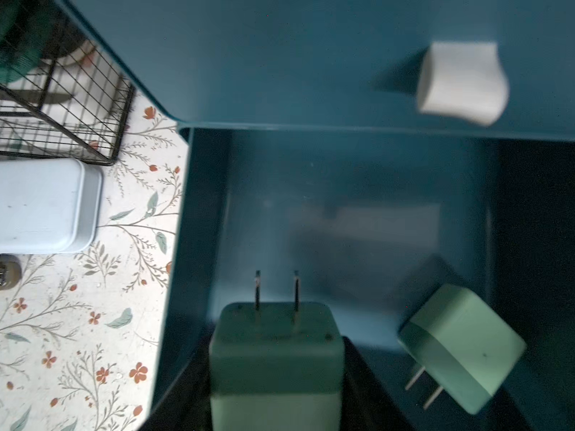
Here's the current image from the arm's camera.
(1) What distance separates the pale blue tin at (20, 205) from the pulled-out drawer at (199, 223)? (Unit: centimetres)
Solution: approximately 23.3 cm
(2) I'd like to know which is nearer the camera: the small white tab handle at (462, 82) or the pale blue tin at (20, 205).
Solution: the small white tab handle
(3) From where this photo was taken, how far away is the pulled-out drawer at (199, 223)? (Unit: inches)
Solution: approximately 5.2 in
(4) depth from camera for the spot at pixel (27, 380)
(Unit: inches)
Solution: approximately 9.0 in
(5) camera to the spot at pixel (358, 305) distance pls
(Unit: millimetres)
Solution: approximately 158 mm
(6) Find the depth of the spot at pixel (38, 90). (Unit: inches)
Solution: approximately 7.2 in
